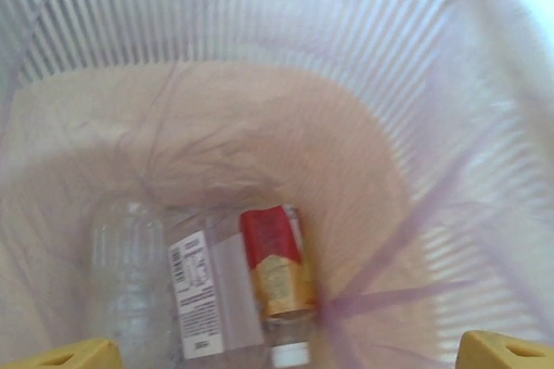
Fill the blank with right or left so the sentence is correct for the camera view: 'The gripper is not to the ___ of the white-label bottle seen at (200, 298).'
Left
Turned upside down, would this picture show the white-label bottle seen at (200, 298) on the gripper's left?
No
